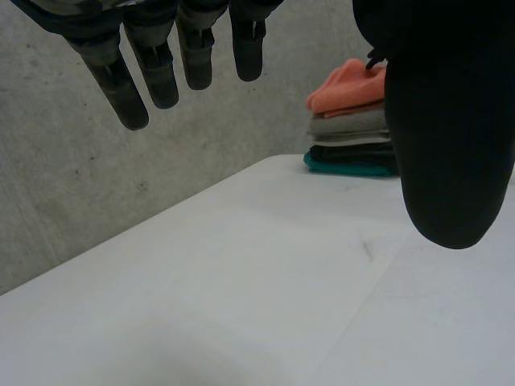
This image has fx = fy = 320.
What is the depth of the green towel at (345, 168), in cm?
71.2
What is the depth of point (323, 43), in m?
1.190
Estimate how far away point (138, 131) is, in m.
0.694
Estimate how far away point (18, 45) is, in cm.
53.2
